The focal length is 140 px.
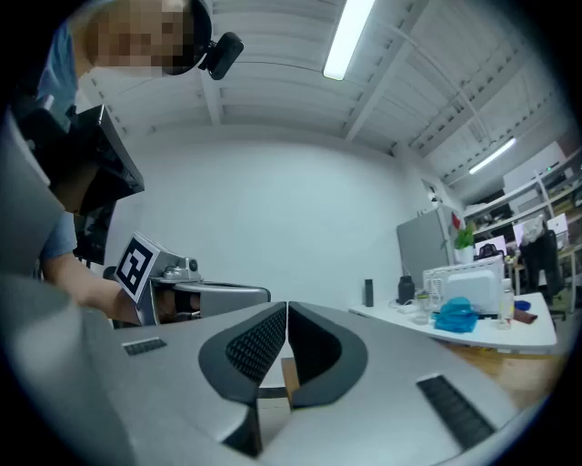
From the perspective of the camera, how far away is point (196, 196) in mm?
1062

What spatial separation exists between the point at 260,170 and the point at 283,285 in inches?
39.21

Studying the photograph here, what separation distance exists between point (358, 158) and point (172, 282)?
67.33 inches

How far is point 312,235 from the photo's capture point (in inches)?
41.62

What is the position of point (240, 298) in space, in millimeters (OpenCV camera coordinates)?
(-51, 65, 123)

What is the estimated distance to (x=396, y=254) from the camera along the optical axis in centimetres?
106.6

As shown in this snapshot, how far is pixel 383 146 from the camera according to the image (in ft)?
4.781

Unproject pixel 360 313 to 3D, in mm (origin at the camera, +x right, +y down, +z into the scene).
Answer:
(497, 587, 853)

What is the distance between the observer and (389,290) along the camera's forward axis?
97.5cm

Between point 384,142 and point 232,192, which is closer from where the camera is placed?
point 232,192

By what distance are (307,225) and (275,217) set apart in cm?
25.7

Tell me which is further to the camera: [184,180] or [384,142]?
[384,142]

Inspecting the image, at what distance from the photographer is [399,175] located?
1.321 meters

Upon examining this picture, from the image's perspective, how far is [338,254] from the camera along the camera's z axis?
40.59 inches

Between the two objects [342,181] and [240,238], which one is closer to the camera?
[240,238]

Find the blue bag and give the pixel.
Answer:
[455,314]

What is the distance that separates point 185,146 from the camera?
1.211 metres

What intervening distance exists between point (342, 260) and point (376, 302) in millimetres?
463
